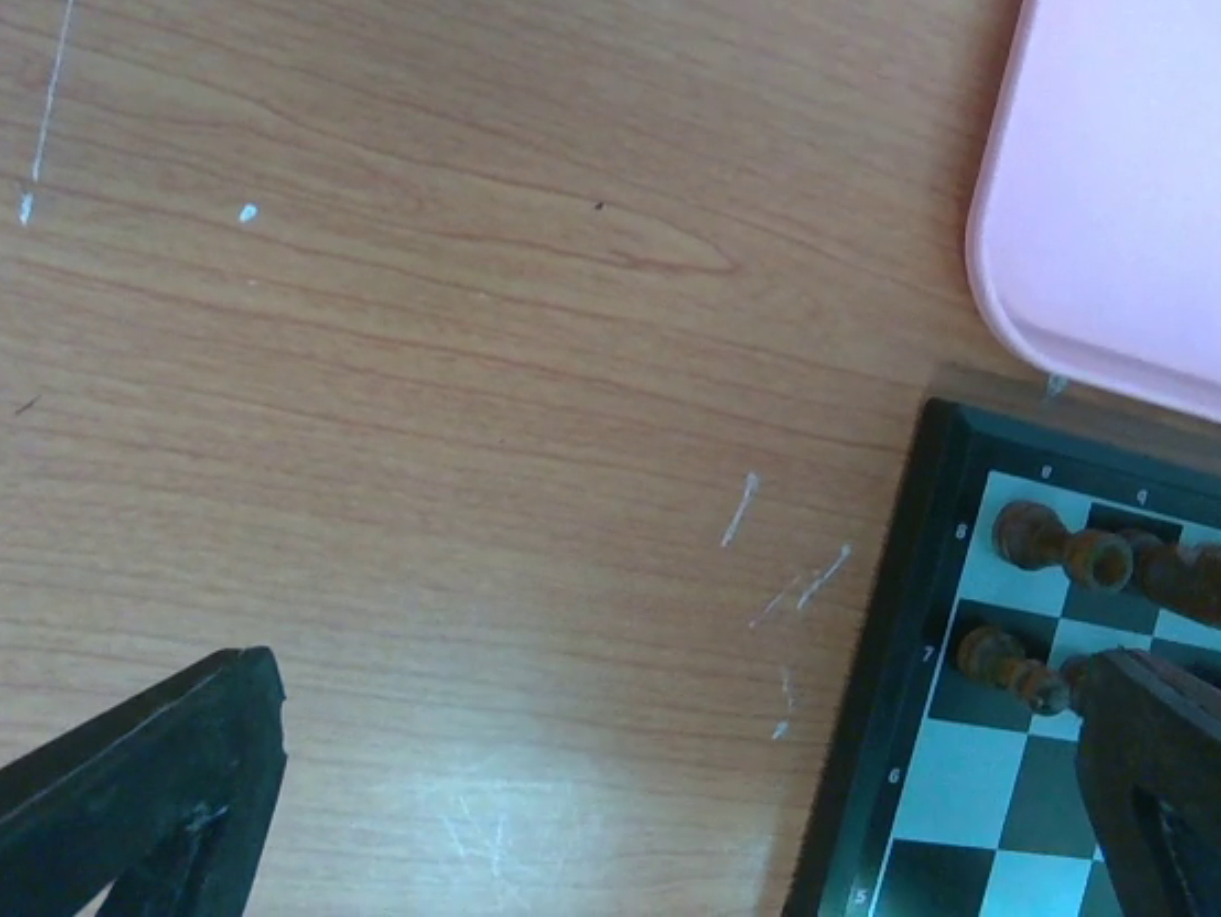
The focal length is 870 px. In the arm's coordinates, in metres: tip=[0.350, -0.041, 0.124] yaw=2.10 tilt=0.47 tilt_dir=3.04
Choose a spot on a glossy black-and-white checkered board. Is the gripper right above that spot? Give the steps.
Glossy black-and-white checkered board: pixel (995, 840)
Spot straight below the gripper: (544, 513)
Offset right in the picture ≈ 0.115 m
Offset up in the picture ≈ -0.090 m
Picture right, in the arm's axes = (cos(yaw), sin(yaw)) = (cos(2.10), sin(2.10)) = (-0.505, 0.863)
Picture up, in the arm's axes = (-sin(yaw), cos(yaw)) = (-0.863, -0.505)
Move = offset right * picture right + offset up * picture up = 0.115 * (-0.505, 0.863) + (-0.090) * (-0.863, -0.505) = (0.020, 0.145) m
New position = tip + move = (0.350, -0.041) + (0.020, 0.145) = (0.370, 0.104) m
Distance to move = sqrt(0.020^2 + 0.145^2) = 0.146 m
Lined up (within 0.02 m)? 0.146 >= 0.02, so no
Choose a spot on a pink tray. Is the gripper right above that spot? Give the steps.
Pink tray: pixel (1180, 223)
Spot straight below the gripper: (544, 513)
Offset right in the picture ≈ 0.178 m
Offset up in the picture ≈ 0.073 m
Picture right, in the arm's axes = (cos(yaw), sin(yaw)) = (cos(2.10), sin(2.10)) = (-0.505, 0.863)
Picture up, in the arm's axes = (-sin(yaw), cos(yaw)) = (-0.863, -0.505)
Move = offset right * picture right + offset up * picture up = 0.178 * (-0.505, 0.863) + 0.073 * (-0.863, -0.505) = (-0.153, 0.117) m
New position = tip + move = (0.350, -0.041) + (-0.153, 0.117) = (0.197, 0.076) m
Distance to move = sqrt((-0.153)^2 + 0.117^2) = 0.193 m
Lined up (within 0.02 m)? 0.193 >= 0.02, so no
